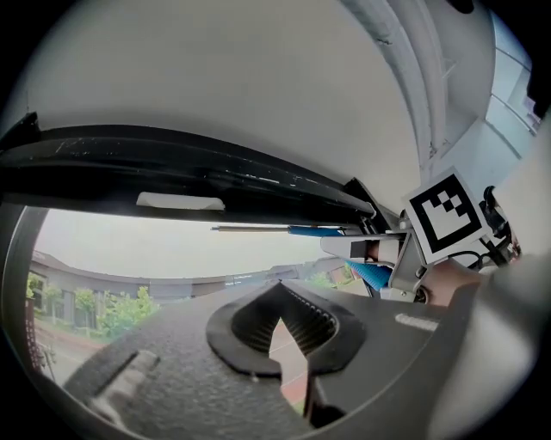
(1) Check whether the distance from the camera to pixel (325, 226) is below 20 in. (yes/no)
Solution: Yes
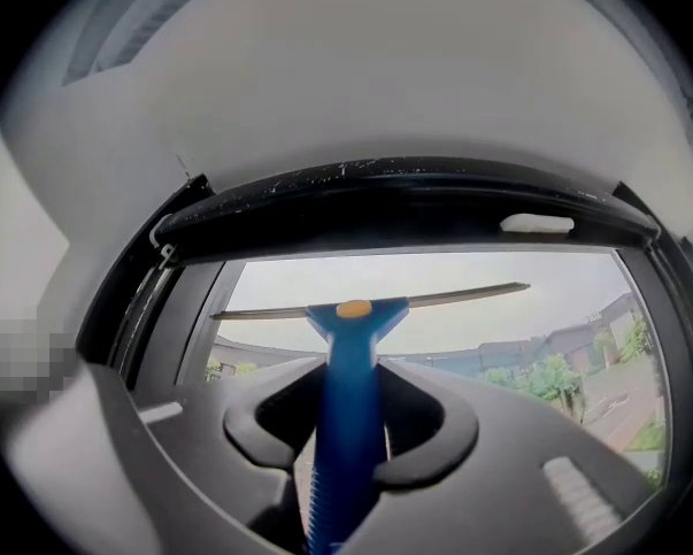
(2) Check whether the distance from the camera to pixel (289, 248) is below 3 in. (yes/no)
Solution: No
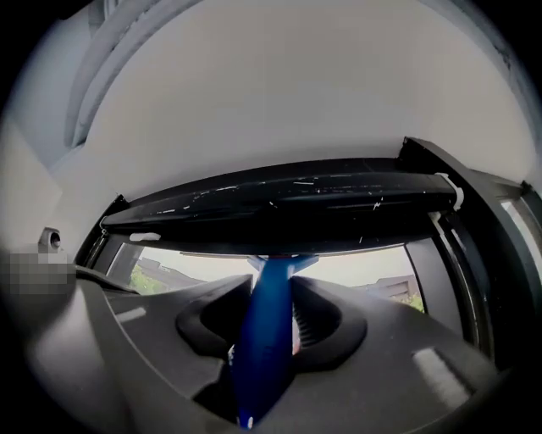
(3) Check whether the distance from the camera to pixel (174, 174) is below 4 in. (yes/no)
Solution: No
